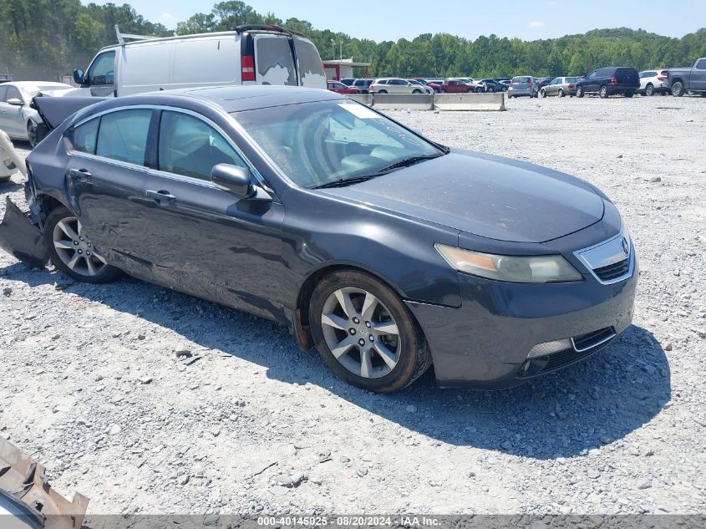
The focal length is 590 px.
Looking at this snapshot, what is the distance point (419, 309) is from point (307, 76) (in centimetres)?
920

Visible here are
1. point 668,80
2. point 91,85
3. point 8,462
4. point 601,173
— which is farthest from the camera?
point 668,80

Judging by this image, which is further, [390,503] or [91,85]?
[91,85]

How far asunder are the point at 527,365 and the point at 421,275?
2.35 feet

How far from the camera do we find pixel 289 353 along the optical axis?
398cm

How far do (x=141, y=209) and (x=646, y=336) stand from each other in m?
3.66

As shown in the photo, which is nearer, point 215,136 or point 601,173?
point 215,136

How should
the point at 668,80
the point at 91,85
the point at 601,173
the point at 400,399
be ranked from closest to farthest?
the point at 400,399 → the point at 601,173 → the point at 91,85 → the point at 668,80

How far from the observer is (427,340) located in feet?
10.2

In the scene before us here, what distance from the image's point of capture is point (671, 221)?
6.61 m

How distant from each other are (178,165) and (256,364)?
1.52 meters

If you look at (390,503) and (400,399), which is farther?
(400,399)

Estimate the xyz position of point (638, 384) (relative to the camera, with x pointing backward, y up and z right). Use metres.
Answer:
(-3.46, -0.71, 1.67)

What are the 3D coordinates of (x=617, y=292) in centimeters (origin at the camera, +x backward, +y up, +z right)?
(-319, -15, 143)

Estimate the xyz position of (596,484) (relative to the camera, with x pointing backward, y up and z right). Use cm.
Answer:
(-269, -100, 111)

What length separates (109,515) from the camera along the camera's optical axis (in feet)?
8.71

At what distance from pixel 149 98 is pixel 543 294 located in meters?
3.25

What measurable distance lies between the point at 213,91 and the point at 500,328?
9.44 feet

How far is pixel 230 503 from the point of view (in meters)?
2.69

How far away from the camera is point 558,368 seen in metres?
3.09

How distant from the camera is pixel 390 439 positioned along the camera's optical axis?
3.09m

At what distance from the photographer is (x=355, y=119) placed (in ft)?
14.8

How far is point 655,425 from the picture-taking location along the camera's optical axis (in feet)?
10.1
